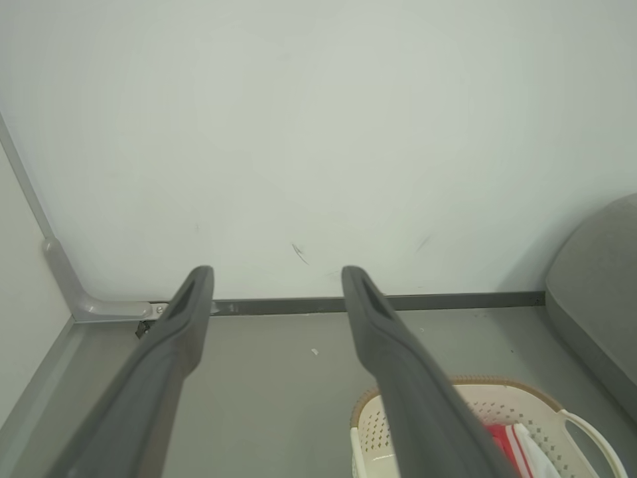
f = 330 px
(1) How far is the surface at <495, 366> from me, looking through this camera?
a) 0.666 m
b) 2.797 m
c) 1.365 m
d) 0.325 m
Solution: a) 0.666 m
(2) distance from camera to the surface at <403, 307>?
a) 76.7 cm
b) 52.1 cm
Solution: a) 76.7 cm
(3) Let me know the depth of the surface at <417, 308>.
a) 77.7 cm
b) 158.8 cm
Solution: a) 77.7 cm
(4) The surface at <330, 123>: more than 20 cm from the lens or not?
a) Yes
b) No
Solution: a) Yes
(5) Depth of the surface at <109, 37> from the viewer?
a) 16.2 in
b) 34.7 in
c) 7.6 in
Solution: a) 16.2 in
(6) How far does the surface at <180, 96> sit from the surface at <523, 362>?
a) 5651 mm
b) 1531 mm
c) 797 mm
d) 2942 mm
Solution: c) 797 mm
